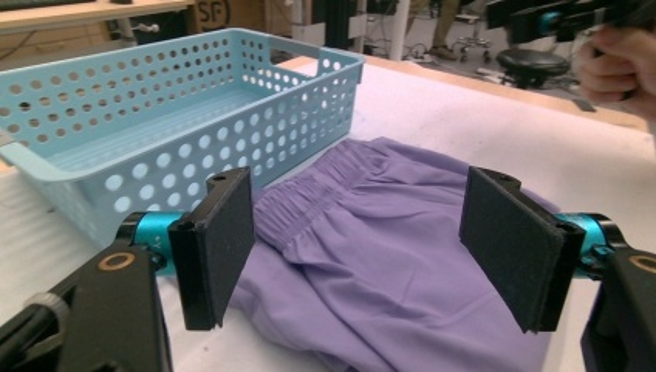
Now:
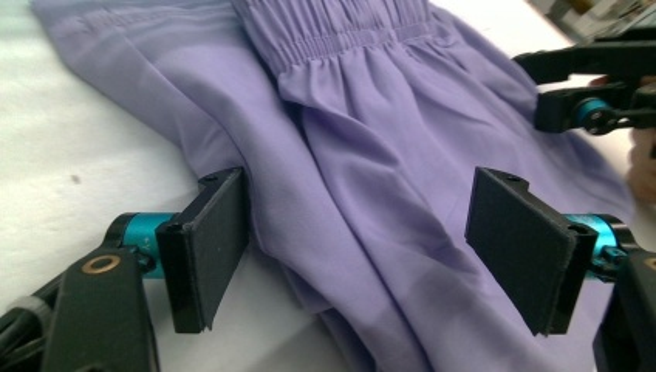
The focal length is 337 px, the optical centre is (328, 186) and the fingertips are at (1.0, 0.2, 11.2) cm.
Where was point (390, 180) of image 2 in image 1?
[352, 285]
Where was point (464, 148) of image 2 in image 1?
[411, 236]
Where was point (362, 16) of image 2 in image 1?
[316, 193]
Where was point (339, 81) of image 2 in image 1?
[315, 239]
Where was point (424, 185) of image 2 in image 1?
[383, 274]
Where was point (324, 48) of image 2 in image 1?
[300, 226]
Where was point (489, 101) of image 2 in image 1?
[423, 194]
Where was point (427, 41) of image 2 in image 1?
[367, 177]
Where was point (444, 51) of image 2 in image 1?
[381, 177]
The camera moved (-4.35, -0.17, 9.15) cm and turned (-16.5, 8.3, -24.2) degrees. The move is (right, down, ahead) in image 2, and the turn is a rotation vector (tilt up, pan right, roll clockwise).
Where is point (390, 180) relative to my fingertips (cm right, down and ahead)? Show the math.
Match in image 1: (352, 285)
Lens distortion: small
Without the rotation = (352, 285) rotated by (16.5, -8.3, 24.2) degrees = (283, 179)
Disparity in x = 283 - 390 = -107 px
Pixels from centre = 283 - 328 = -45 px
Depth = (focal length · move right - pixels from centre · move ahead) / disparity = (337 · (-4.35) - (-45) · 9.15) / (-107) = (-1465.95 - (-411.75)) / (-107) = -1054.2 / (-107) = 9.9 cm
Right of the camera = (x - centre x) · depth / focal length = (390 - 328) · 9.9 / 337 = 1.8 cm
Down from the camera = (y - centre y) · depth / focal length = (180 - 186) · 9.9 / 337 = -0.2 cm
From the fingertips = (right, down, depth) - fingertips = (1.8, -0.2, 9.9) - (1.0, 0.2, 11.2) = (0.8, -0.4, -1.3) cm
Between the fingers? yes
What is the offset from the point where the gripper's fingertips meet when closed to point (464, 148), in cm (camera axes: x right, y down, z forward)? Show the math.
Match in image 1: (411, 236)
Lens distortion: small
Without the rotation = (411, 236) rotated by (16.5, -8.3, 24.2) degrees = (354, 160)
Disparity in x = 354 - 464 = -110 px
Pixels from centre = 354 - 328 = 26 px
Depth = (focal length · move right - pixels from centre · move ahead) / disparity = (337 · (-4.35) - 26 · 9.15) / (-110) = (-1465.95 - 237.9) / (-110) = -1703.85 / (-110) = 15.5 cm
Right of the camera = (x - centre x) · depth / focal length = (464 - 328) · 15.5 / 337 = 6.3 cm
Down from the camera = (y - centre y) · depth / focal length = (148 - 186) · 15.5 / 337 = -1.7 cm
From the fingertips = (right, down, depth) - fingertips = (6.3, -1.7, 15.5) - (1.0, 0.2, 11.2) = (5.3, -1.9, 4.3) cm
Between the fingers? no
